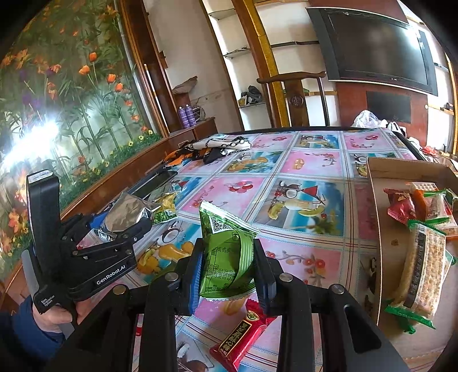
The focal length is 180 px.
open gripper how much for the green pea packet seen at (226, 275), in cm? ~2.8 cm
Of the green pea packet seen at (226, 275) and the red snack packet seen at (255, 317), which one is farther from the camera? the red snack packet
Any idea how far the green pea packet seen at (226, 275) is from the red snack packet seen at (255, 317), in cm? ~7.3 cm
